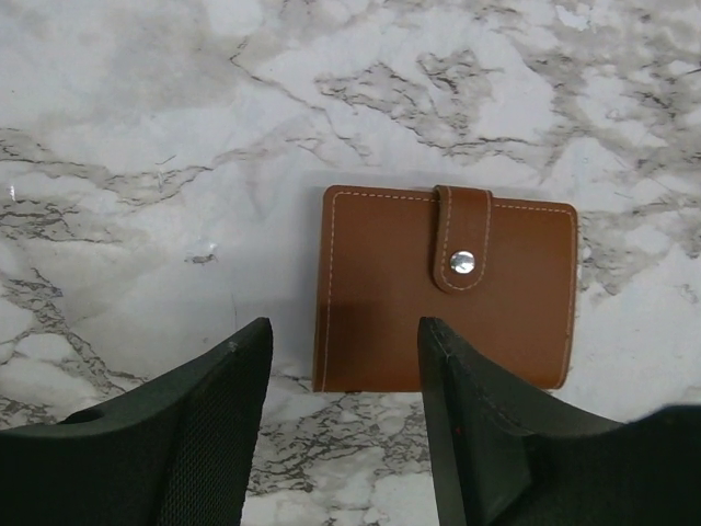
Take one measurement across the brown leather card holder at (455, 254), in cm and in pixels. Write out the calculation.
True span ≈ 10.2 cm
Edges: (319, 288), (574, 288)
Apparent span = 574 − 319 = 255 px
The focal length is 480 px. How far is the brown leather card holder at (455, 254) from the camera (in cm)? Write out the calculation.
Distance from the camera = focal length × true span / apparent span = 480 × 10.2 / 255 = 19.2 cm
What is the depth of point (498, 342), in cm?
18.5
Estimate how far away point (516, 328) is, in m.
0.186
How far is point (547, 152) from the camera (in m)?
0.202
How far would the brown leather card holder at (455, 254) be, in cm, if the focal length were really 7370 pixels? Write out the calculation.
Distance from the camera = focal length × true span / apparent span = 7370 × 10.2 / 255 = 294.8 cm
